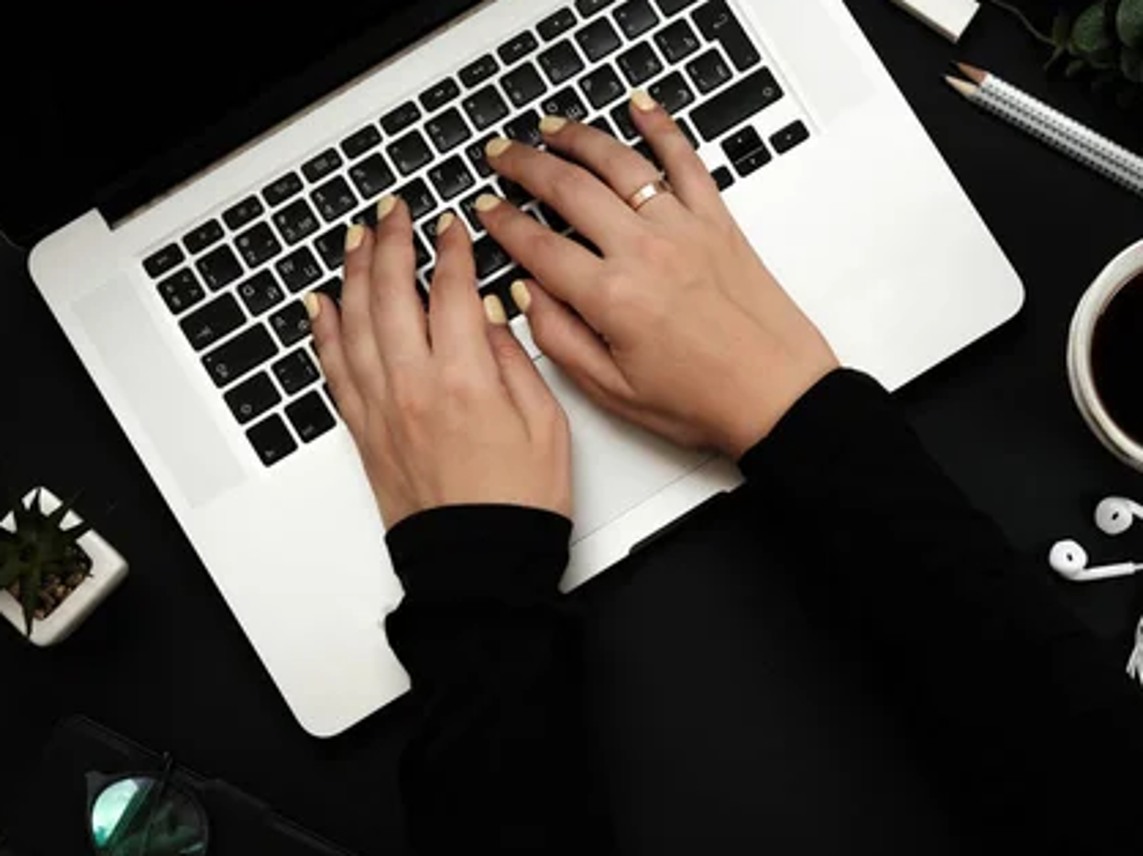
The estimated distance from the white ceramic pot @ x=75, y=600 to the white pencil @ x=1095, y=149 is 48.7 cm.
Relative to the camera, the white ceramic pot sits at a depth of 89.1 cm.
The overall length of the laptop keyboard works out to 27.1 cm.
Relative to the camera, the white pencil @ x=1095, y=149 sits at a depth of 91.1 cm.
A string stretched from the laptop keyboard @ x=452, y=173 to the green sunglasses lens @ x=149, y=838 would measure 30.6 cm.
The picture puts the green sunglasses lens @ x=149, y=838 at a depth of 85.5 cm.
